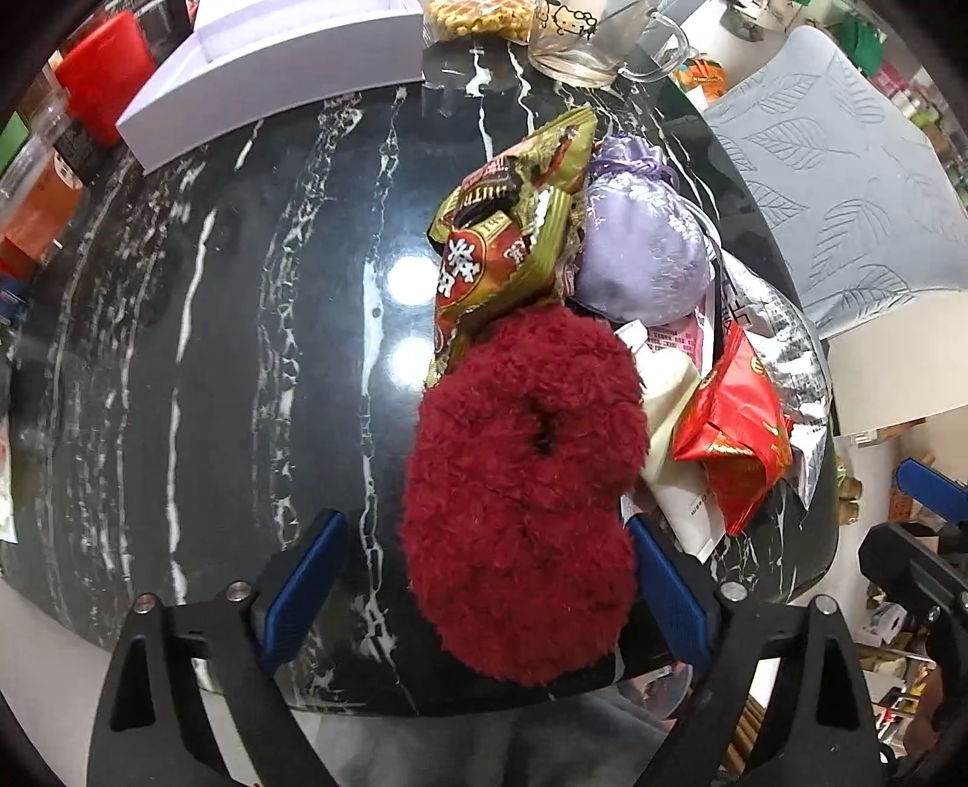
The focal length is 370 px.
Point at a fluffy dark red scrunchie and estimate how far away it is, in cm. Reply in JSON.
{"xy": [519, 491], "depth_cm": 8.9}
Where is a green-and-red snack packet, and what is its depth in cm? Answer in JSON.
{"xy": [508, 241], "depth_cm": 8.7}
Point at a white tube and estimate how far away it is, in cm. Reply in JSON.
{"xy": [672, 412], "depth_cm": 11.0}
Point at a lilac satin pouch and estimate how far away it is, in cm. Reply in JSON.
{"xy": [640, 255], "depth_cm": 11.5}
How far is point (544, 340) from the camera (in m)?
0.091
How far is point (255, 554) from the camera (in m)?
0.117
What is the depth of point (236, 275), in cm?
13.8
